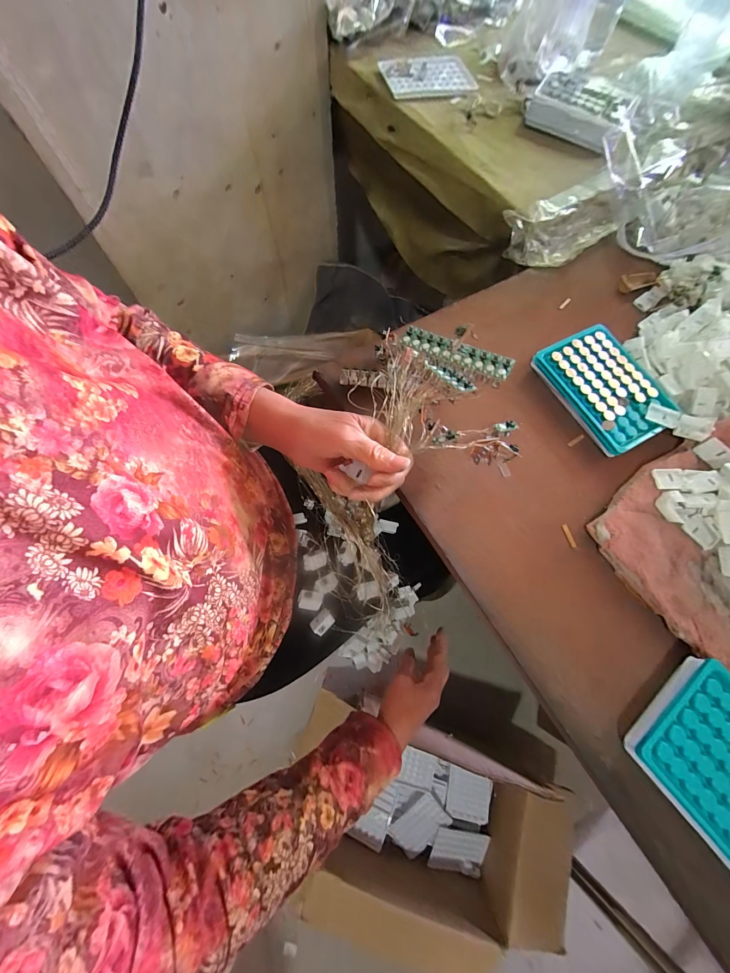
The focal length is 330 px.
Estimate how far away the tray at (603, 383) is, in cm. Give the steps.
Endpoints: (563, 339), (648, 439)
Physical size: about 13.9 cm
Apparent size = sqrt((648 - 563)^2 + (439 - 339)^2) = 131 px
Depth = focal length * physical size / apparent size = 330 * 13.9 / 131 = 35.0 cm
